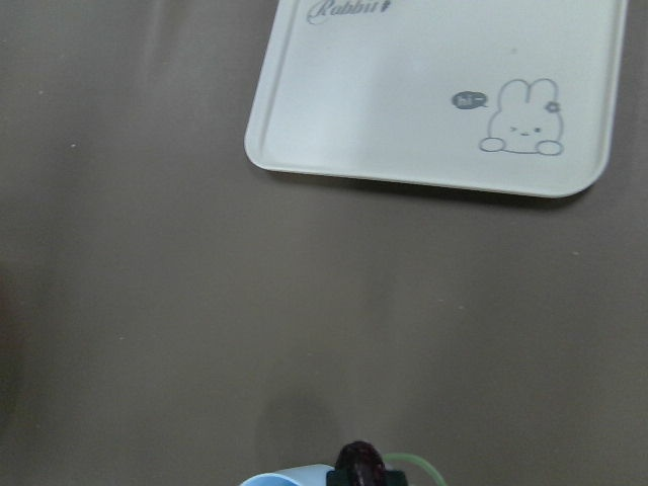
Of the spot at pixel (x=183, y=233) and the cherries at (x=359, y=466), the one with the larger depth is the spot at pixel (x=183, y=233).
The spot at pixel (x=494, y=305) sits 345 mm from the camera.
The cherries at (x=359, y=466) and the spot at pixel (x=200, y=420) sit about 289 mm from each other.
The distance of the spot at pixel (x=494, y=305) from the spot at pixel (x=183, y=233) is about 302 mm.
The distance from the camera to the spot at pixel (x=505, y=462) comes out to 319 mm.
The spot at pixel (x=540, y=216) is at a depth of 347 mm.
The depth of the spot at pixel (x=200, y=420) is 417 mm.
